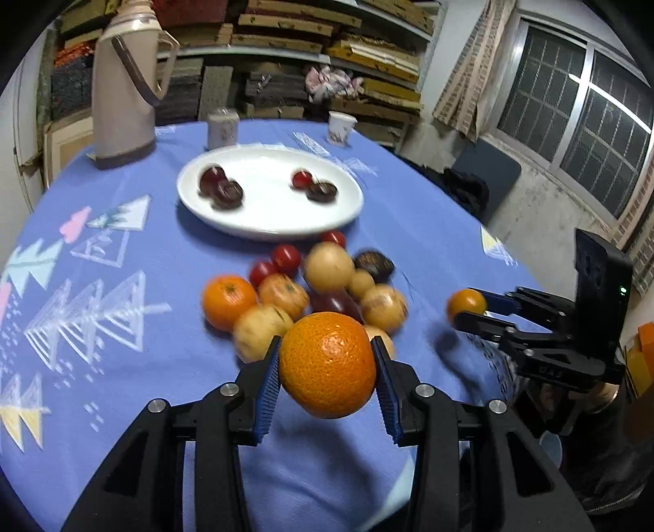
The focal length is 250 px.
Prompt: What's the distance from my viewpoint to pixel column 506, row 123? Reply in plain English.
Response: Roughly 108.7cm from the viewpoint.

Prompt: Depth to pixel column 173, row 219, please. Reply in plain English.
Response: About 26.6cm.

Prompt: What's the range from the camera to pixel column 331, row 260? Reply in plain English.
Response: 21.0cm or so.

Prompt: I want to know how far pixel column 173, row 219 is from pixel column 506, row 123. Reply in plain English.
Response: Close to 183.8cm.

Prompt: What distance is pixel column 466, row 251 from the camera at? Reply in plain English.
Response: Around 36.9cm.

